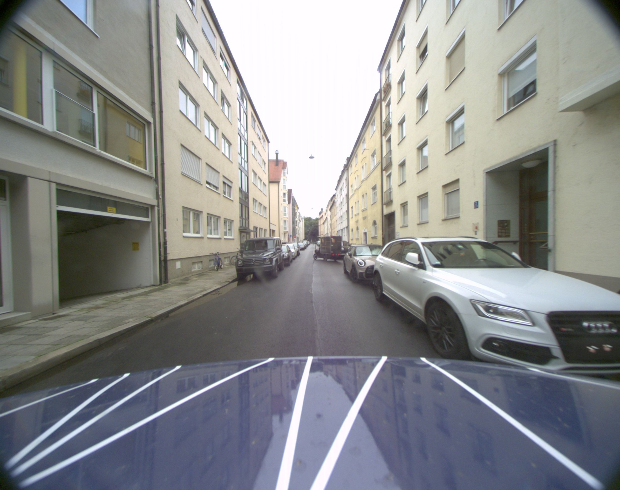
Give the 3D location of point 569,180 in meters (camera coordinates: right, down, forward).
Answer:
(5.90, -1.47, 4.98)

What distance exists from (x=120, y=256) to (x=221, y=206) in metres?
6.64

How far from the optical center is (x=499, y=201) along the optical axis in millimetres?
7205

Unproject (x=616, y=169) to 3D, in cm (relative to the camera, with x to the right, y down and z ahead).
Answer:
(588, -145, 420)

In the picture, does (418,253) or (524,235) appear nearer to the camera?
(418,253)

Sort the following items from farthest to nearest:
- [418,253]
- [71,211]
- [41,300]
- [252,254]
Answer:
1. [252,254]
2. [71,211]
3. [41,300]
4. [418,253]

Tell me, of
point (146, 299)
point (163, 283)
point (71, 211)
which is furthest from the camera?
point (163, 283)

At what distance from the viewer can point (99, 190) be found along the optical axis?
598 cm

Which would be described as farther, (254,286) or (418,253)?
(254,286)

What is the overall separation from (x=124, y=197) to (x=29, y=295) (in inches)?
129

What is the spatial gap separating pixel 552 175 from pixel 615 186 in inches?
46.7

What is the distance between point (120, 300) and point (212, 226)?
6739mm

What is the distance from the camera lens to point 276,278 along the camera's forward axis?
10070mm

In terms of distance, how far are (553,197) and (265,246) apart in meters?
11.4

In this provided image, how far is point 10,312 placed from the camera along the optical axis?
4.37m

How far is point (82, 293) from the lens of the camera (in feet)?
26.1

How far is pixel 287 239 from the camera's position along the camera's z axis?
4826cm

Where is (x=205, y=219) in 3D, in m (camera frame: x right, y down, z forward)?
(-5.58, -1.36, 11.79)

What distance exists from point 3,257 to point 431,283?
25.9ft

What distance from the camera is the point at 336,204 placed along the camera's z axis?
55.8 metres

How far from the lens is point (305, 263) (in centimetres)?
1712

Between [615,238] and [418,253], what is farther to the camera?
[615,238]

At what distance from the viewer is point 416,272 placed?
3.57m
